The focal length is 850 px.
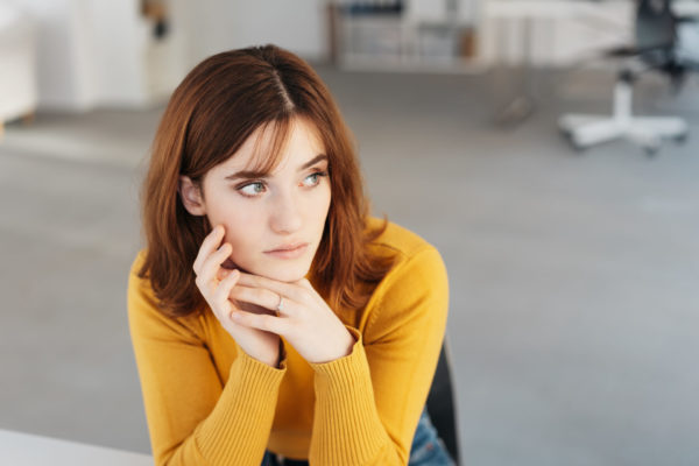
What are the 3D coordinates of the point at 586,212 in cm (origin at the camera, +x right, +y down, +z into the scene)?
(110, -9, 394)

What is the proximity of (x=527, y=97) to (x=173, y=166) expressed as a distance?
5412 mm

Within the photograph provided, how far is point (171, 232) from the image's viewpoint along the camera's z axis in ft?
3.92

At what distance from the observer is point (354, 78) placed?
23.8 feet

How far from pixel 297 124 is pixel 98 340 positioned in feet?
6.76

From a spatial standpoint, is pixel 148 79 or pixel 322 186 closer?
pixel 322 186

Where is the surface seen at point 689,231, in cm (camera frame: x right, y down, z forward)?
(147, -1, 366)

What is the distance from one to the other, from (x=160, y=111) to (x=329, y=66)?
2076 millimetres

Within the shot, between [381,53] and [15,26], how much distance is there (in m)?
3.53

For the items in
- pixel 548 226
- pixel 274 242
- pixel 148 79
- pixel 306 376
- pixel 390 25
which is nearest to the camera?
pixel 274 242

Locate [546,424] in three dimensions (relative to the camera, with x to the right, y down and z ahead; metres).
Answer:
(0.55, 0.53, 2.34)

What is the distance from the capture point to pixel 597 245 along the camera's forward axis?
3551 mm

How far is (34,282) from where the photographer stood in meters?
3.37

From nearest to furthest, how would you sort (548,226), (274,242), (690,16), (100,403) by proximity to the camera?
1. (274,242)
2. (100,403)
3. (548,226)
4. (690,16)

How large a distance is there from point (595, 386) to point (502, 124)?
330 cm

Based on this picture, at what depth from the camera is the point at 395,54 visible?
7910 mm

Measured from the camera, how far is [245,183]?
1.05 meters

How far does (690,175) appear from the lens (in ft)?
14.5

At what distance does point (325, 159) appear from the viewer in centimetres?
109

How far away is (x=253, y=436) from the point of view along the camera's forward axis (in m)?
1.11

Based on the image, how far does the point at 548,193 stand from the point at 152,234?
3.26 meters

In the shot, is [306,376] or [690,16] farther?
[690,16]

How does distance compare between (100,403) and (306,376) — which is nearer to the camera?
(306,376)
